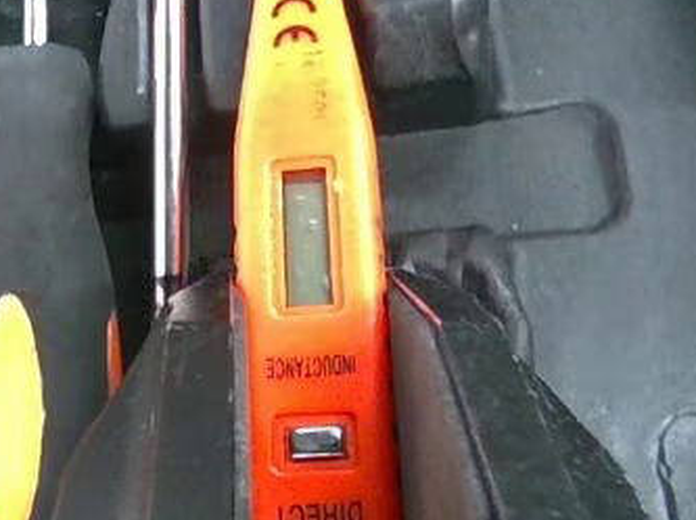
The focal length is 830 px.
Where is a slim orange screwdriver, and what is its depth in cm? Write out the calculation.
Location: (306, 214)
Edges: (237, 222), (381, 215)
Apparent size = √((381 - 237)² + (222 - 215)²) = 144 px
True size ≈ 1.6 cm
Distance from the camera = focal length · true size / apparent size = 830 · 1.6 / 144 = 9.2 cm
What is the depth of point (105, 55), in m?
0.119
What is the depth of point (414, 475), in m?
0.079
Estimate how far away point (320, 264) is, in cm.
9.2
